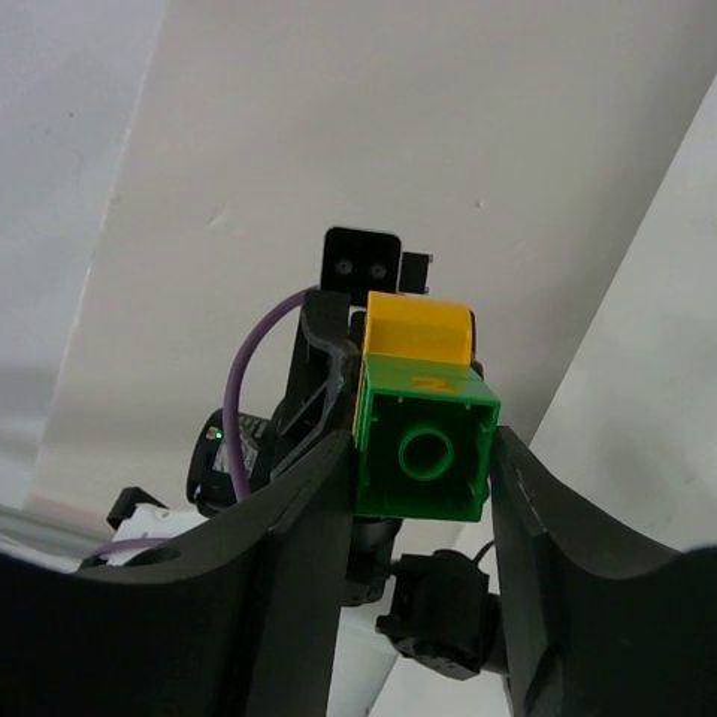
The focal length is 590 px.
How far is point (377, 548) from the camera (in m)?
0.360
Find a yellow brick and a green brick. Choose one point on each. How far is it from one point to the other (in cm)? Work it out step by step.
Yellow brick: pixel (407, 327), depth: about 17.5 cm
Green brick: pixel (427, 421), depth: about 13.6 cm
Offset in the image plane: about 2.5 cm
Depth offset = 17.5 - 13.6 = 3.9 cm
Total distance = sqrt(offset in the image plane^2 + depth offset^2) = sqrt(2.5^2 + 3.9^2) = 4.6 cm
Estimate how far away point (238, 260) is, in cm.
66.9
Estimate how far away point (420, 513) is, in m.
0.138
